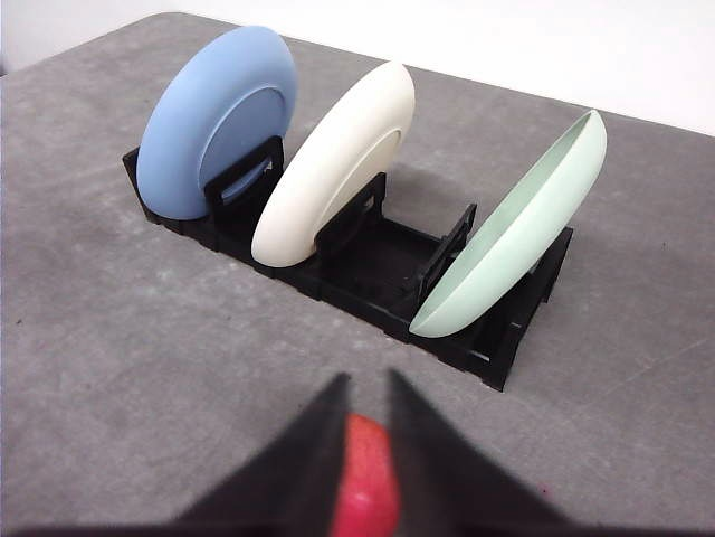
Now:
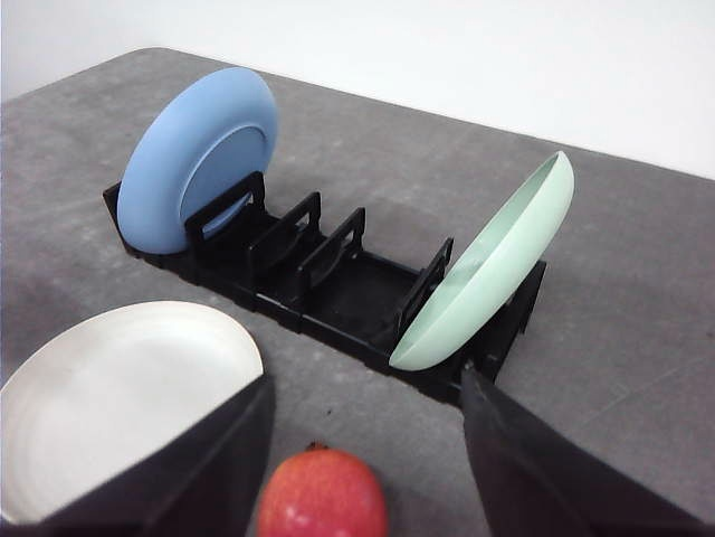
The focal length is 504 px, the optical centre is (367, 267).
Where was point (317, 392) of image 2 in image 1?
[336, 358]
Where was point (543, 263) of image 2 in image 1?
[570, 230]
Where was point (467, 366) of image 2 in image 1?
[488, 334]
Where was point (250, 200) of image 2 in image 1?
[269, 166]
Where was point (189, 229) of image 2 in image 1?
[208, 195]
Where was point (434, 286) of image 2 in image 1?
[455, 254]
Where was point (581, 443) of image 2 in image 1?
[603, 413]
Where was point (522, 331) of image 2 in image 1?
[545, 300]
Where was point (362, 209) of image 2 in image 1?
[383, 174]
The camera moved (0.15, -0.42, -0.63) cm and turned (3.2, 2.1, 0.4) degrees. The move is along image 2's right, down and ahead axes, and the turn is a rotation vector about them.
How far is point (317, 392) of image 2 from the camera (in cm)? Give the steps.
In image 1: (336, 358)
Lens distortion: small
Corrected for the turn = (336, 358) rotated by (-3.2, -2.1, -0.4) degrees = (318, 388)
Shift in y = 388 - 392 = -4 px, too small to triangulate
Depth by eye ≈ 41.5 cm
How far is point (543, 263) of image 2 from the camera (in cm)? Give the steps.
In image 1: (570, 230)
Lens distortion: small
Corrected for the turn = (570, 230) rotated by (-3.2, -2.1, -0.4) degrees = (548, 257)
Shift in y = 257 - 263 = -6 px, too small to triangulate
Depth by eye ≈ 41.6 cm
